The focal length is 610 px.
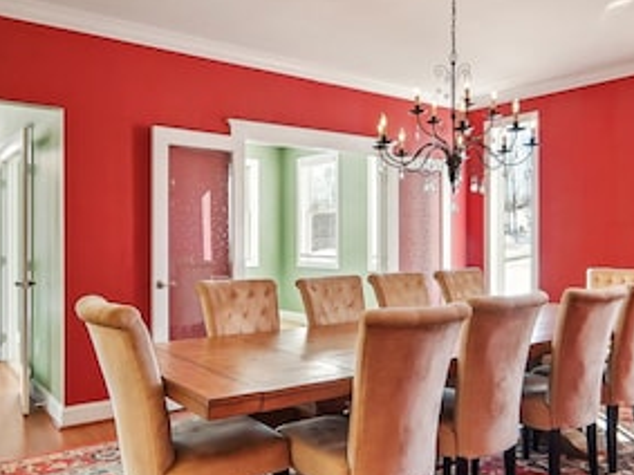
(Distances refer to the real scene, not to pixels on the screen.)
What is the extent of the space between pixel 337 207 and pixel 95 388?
3.72 m

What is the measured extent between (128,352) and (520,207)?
476cm

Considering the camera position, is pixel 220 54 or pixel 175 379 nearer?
pixel 175 379

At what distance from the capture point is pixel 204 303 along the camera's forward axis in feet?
10.6

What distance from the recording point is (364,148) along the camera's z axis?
5515 millimetres

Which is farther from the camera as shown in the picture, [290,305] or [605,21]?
[290,305]

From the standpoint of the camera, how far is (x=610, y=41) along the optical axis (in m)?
4.43

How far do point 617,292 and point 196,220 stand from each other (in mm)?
2937

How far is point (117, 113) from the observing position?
13.9 ft

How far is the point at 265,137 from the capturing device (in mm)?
4932

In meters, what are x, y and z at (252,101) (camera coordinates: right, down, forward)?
(-0.51, -1.07, 4.89)

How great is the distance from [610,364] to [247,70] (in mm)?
3349

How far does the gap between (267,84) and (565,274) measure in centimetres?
309

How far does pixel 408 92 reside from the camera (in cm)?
598

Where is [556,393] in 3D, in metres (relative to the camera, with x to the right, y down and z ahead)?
(1.10, 0.71, 2.76)

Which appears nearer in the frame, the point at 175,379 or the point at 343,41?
the point at 175,379

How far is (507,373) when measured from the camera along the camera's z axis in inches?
95.8

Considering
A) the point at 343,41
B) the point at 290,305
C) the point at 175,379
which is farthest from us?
the point at 290,305

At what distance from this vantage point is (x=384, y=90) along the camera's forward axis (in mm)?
5796

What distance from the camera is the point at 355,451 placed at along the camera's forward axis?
2.07 metres

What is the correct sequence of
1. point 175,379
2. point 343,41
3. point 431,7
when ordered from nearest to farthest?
1. point 175,379
2. point 431,7
3. point 343,41

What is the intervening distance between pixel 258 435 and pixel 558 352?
138cm

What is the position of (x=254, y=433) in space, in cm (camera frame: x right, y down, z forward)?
(-24, 75, 235)
